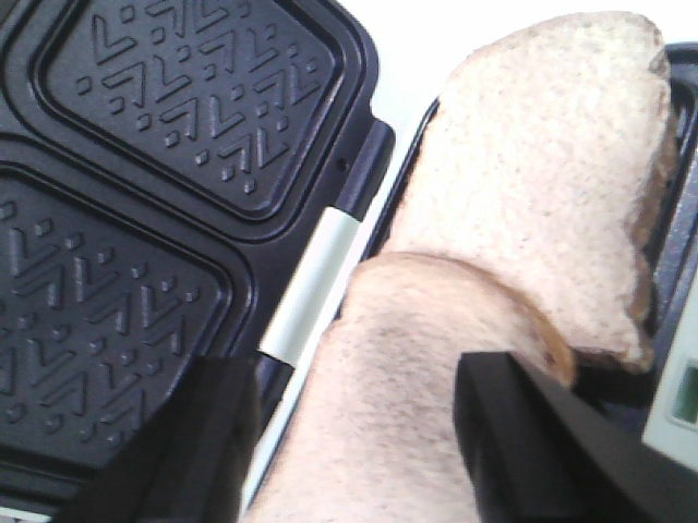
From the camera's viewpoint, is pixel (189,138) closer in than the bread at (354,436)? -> no
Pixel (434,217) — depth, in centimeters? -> Around 21.1 cm.
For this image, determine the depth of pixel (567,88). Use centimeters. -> It's 19.2 cm away.
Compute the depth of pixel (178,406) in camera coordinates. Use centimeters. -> I'd estimate 9.2 cm.
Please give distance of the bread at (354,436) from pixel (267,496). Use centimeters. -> It comes to 4.8 cm.
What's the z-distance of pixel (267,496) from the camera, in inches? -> Close to 8.0 in.
